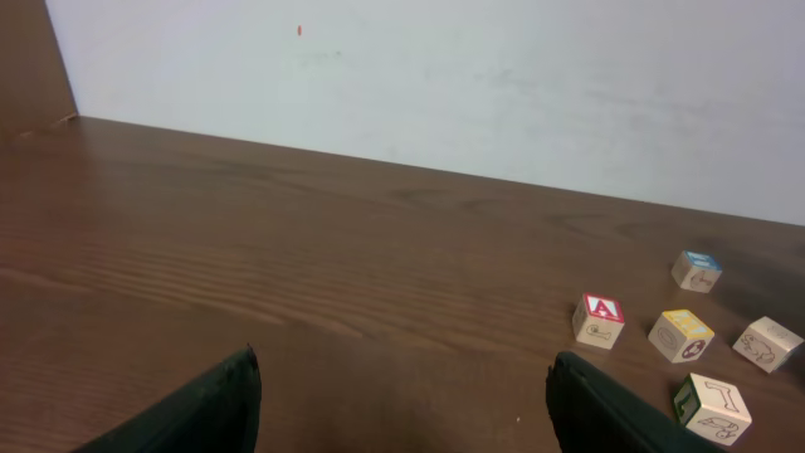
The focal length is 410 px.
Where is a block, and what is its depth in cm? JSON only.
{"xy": [681, 335], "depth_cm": 32.2}
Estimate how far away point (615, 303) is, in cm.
34.1
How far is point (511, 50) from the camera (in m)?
0.52
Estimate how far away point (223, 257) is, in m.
0.38
